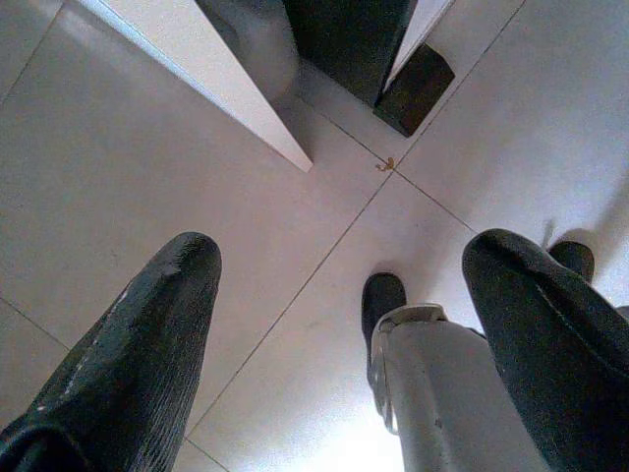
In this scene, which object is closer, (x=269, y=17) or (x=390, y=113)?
(x=269, y=17)

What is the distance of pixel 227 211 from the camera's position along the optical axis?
640mm

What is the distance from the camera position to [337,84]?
61.4 centimetres

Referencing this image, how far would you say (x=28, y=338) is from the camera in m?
0.684

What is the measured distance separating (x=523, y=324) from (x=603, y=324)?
0.63 inches

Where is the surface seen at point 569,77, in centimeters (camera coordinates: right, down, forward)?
(37.7, -23.5, 59.5)

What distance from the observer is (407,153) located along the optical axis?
0.618 meters

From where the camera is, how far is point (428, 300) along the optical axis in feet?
2.053

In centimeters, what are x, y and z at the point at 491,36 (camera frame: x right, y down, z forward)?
(26.3, -29.9, 60.2)

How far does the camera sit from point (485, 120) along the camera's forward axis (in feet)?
1.993

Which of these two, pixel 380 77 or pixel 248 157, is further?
pixel 248 157

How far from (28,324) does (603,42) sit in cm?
102.6

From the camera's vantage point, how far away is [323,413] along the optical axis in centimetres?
64.0

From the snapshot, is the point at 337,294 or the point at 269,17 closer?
the point at 269,17

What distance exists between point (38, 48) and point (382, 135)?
595 millimetres

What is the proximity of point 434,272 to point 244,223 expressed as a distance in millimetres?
310

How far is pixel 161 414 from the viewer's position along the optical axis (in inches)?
2.63

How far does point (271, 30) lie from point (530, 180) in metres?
0.435

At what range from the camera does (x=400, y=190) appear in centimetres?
62.1

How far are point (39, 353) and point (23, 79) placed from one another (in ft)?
1.539

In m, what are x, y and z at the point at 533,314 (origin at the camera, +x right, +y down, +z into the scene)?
(0.041, 0.015, 0.075)
